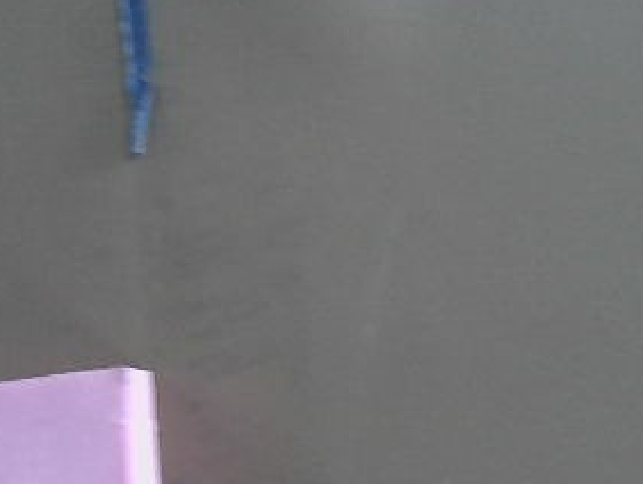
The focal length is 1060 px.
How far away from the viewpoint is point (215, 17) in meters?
0.347

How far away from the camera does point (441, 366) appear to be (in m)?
0.335

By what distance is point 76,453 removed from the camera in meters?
0.270

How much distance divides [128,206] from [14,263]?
0.039m

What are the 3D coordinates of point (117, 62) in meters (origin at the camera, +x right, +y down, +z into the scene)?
(-0.064, -0.056, 0.343)

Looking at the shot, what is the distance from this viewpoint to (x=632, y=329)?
1.117ft

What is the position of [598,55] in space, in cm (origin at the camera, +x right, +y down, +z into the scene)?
(9.2, -6.1, 35.4)

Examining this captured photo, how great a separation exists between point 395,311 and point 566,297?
0.056 meters

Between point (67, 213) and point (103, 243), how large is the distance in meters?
0.014

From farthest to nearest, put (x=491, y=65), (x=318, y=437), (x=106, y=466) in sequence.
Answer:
1. (x=491, y=65)
2. (x=318, y=437)
3. (x=106, y=466)

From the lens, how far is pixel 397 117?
1.135 ft

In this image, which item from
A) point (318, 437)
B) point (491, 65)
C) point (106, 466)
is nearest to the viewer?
point (106, 466)

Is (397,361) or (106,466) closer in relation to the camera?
(106,466)

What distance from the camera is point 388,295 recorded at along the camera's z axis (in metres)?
0.338

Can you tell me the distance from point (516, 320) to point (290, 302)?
0.239 feet

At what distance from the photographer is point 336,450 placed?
1.080ft

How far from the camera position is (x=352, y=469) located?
32.8 cm

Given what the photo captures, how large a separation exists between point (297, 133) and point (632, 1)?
4.77 inches

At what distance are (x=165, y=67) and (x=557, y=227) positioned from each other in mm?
135

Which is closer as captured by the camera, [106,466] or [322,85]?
[106,466]

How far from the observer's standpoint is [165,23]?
1.133 feet

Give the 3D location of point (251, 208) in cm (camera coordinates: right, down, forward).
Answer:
(-2.2, -1.0, 33.9)

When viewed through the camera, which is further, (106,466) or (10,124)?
(10,124)
